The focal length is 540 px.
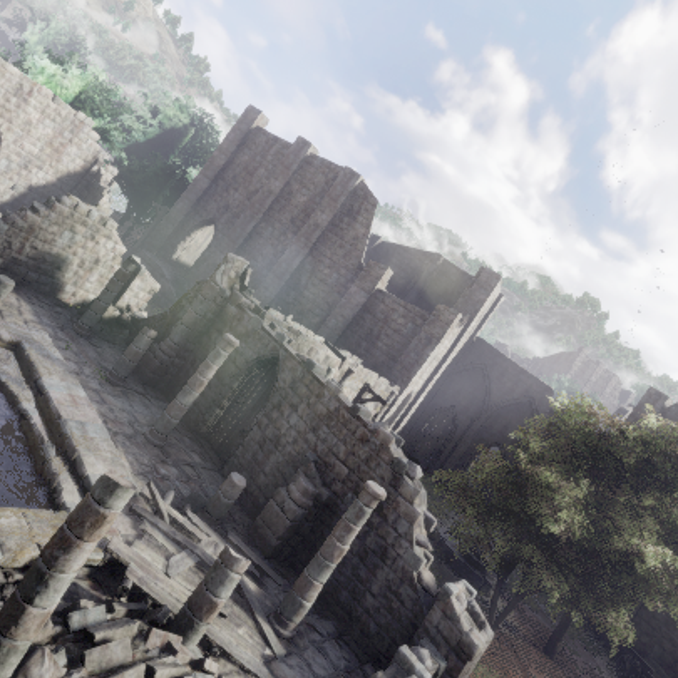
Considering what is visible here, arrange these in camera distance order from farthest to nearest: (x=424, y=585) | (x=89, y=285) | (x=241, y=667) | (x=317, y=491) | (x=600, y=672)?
(x=600, y=672) → (x=89, y=285) → (x=317, y=491) → (x=424, y=585) → (x=241, y=667)

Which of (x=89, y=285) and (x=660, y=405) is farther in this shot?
(x=660, y=405)

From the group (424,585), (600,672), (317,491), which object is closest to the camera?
(424,585)

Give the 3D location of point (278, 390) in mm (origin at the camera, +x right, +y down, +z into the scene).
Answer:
(-2014, 1669, 18962)

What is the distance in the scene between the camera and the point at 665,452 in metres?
21.2

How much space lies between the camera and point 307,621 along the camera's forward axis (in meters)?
14.7

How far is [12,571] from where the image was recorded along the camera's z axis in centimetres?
1033

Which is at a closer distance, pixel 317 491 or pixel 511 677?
pixel 317 491

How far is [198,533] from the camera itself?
14394 millimetres

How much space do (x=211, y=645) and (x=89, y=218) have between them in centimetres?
1715

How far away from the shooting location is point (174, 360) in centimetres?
2162

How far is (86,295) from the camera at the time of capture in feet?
79.4

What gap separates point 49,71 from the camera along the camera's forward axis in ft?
90.3

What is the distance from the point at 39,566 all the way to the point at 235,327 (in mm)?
13561

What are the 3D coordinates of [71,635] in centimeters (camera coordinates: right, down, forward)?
(-425, 465, 956)

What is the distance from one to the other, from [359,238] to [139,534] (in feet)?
75.7

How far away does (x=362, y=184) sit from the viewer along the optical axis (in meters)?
33.0

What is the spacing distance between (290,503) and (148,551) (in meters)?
4.82

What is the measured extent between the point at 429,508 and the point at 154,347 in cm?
1793

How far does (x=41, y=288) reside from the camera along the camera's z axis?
22.8 meters

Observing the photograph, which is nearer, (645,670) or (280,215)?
(645,670)

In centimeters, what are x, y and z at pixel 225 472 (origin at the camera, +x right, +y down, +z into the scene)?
(-373, 433, 1890)

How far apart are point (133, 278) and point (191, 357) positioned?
19.6ft
